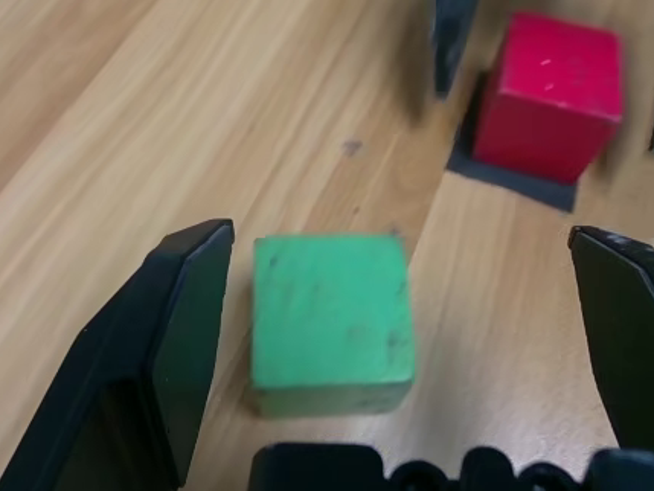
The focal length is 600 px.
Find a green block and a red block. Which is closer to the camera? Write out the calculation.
Green block: at (334, 324), depth: about 14.8 cm
Red block: at (551, 102), depth: about 18.9 cm
Depths: 14.8 < 18.9
Answer: green block
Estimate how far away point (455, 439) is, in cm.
17.4
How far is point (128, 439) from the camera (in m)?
0.078
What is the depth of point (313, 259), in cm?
15.6
